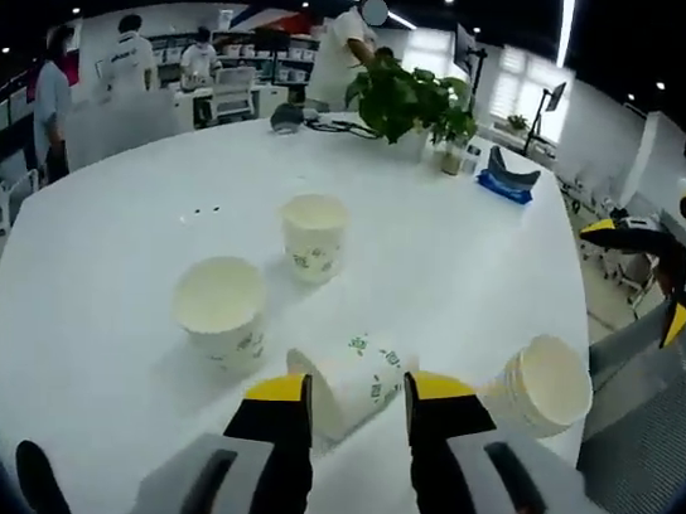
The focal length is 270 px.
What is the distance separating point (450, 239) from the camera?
1.381ft

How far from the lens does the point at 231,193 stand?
0.449 meters

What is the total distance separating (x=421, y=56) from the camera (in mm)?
4359

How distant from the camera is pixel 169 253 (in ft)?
1.003

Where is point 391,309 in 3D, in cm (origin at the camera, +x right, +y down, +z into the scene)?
(5.4, 5.9, 29.0)

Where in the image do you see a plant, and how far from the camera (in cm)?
(410, 96), 56.1 cm

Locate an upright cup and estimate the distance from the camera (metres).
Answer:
[221,311], 0.159 metres

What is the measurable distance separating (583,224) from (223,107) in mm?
5105

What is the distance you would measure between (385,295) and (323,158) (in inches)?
18.35

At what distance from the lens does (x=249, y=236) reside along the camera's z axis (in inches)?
14.07

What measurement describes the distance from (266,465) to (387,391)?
13.5cm

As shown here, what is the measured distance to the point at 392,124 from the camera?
2.145 feet

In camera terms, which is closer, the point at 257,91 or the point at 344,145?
the point at 344,145

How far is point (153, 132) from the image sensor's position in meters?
0.671

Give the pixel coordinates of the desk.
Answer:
(111, 237)

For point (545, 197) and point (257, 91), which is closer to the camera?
point (545, 197)

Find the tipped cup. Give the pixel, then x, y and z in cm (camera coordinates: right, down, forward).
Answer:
(352, 383), at (0.5, 7.9, 15.3)

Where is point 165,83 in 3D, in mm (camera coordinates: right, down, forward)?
(-3298, -3102, 3277)

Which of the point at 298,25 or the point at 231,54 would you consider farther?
the point at 298,25

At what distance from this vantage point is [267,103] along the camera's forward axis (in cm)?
266.9

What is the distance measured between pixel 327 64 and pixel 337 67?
6.5cm
